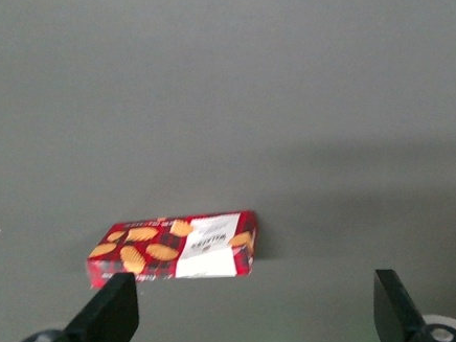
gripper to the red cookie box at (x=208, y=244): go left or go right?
Left
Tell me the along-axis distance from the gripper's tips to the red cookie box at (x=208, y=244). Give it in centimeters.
35.3 cm
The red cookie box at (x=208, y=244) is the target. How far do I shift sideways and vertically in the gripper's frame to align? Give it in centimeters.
Left 8.3 cm, down 13.9 cm
